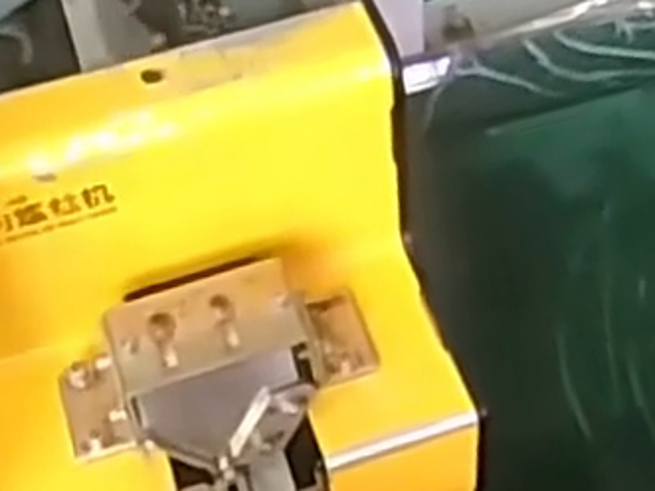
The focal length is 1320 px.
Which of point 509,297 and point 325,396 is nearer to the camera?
point 325,396

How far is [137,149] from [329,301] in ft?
0.23

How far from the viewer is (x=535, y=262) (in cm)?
43.8

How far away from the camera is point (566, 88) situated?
1.579ft

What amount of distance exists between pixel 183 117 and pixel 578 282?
186 mm

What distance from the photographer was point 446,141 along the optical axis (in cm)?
46.9

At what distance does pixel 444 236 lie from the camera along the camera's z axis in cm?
44.7

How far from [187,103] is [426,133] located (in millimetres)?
193

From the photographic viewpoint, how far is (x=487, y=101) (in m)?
0.48

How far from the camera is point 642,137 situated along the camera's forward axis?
0.47 meters

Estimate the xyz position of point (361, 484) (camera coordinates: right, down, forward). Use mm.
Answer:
(9, 61, 341)

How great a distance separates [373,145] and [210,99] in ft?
0.14

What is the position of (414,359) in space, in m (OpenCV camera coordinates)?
(0.021, 0.028, 0.323)

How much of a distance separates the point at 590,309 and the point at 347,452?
0.14 meters

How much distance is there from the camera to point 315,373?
0.32 m

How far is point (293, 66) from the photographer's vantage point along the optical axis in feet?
0.98

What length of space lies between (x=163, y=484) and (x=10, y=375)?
1.92 inches

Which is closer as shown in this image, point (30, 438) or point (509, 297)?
point (30, 438)

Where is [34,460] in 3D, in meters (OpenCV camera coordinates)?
(-0.068, 0.050, 0.312)

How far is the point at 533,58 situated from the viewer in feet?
1.60
